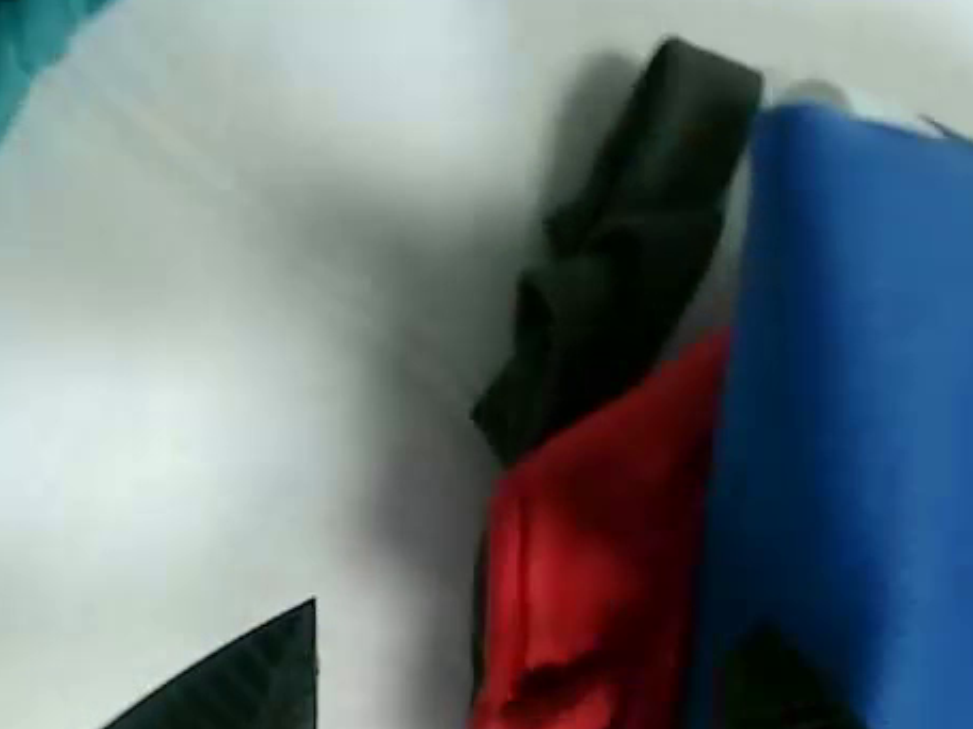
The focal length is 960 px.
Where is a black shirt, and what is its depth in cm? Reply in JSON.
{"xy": [628, 222], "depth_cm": 15.5}
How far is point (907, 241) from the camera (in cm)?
10.9
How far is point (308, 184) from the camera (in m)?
0.165
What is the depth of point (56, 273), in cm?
16.0
